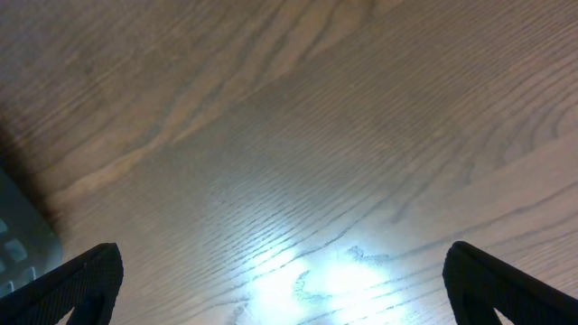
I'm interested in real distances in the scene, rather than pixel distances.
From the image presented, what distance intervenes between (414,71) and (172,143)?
0.778 feet

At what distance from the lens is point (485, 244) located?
0.956 feet

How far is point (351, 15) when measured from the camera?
10.10 inches

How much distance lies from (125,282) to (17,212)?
0.122 m

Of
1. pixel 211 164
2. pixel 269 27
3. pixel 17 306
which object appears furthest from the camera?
pixel 211 164

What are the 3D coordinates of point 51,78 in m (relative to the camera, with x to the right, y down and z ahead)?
(-0.226, -0.079, 0.278)

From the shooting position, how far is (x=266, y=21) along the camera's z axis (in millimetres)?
261

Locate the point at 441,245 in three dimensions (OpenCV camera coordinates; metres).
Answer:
(0.156, 0.085, 0.293)

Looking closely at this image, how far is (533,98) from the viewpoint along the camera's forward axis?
0.863 ft

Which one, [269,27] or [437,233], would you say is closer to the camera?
[269,27]

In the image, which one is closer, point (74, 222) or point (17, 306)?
point (17, 306)

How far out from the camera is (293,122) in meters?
0.276

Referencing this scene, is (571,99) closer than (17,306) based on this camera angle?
No

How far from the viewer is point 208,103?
27.6 centimetres

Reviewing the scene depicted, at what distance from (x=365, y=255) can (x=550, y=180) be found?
19.0 cm

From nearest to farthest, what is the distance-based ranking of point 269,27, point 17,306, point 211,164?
point 17,306 → point 269,27 → point 211,164

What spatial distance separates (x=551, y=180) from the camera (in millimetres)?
277

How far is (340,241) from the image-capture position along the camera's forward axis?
0.296 metres

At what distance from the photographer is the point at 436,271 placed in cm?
29.9

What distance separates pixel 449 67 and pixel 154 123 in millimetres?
278

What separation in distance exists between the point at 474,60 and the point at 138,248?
0.375 metres

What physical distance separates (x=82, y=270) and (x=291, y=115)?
221 mm

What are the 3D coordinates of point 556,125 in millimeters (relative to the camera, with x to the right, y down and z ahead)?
(249, -32, 267)
